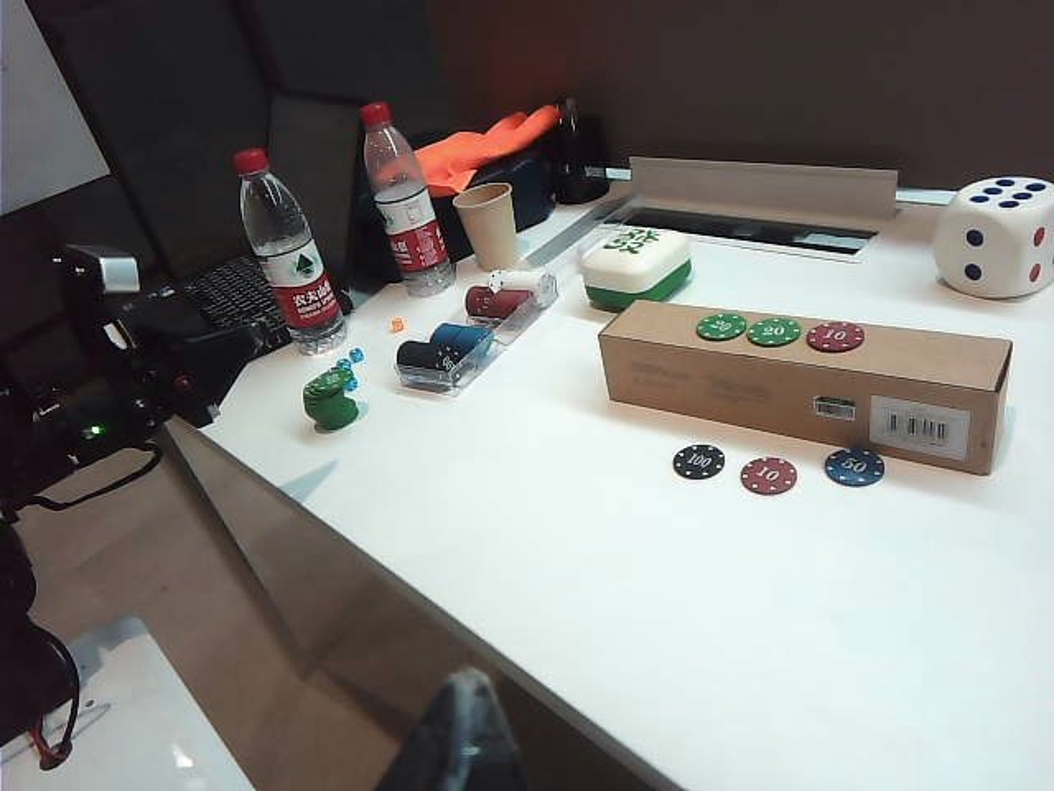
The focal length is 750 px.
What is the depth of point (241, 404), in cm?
81.5
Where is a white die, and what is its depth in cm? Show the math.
Location: (993, 239)
Endpoints: (993, 178), (993, 297)
Apparent span = 297 - 178 = 119 px
Physical span: about 10.6 cm
Depth = focal length * physical span / apparent span = 750 * 10.6 / 119 = 66.8 cm
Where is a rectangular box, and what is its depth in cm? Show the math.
Location: (916, 394)
Endpoints: (601, 351), (1002, 408)
Apparent span = sqrt((1002 - 601)^2 + (408 - 351)^2) = 405 px
Physical span: about 29.1 cm
Depth = focal length * physical span / apparent span = 750 * 29.1 / 405 = 53.9 cm
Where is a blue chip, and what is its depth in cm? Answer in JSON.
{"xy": [853, 465], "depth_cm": 52.7}
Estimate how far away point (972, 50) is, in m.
0.71
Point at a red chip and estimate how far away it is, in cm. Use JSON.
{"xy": [766, 477], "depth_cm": 53.7}
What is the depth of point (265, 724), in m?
1.38
